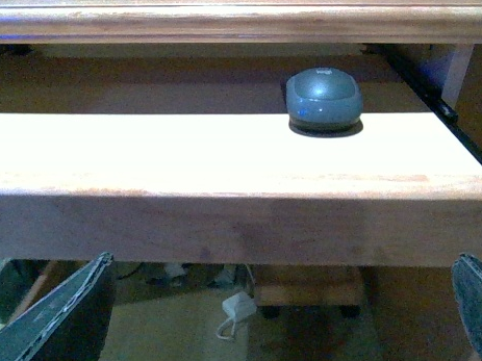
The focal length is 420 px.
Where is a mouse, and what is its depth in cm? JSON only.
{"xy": [325, 99], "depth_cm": 28.8}
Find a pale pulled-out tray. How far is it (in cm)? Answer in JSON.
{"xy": [123, 145], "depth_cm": 29.1}
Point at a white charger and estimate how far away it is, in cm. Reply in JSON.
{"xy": [238, 306], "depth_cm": 101.2}
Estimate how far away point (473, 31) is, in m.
0.29
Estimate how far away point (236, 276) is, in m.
1.09
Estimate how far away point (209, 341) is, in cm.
96.0
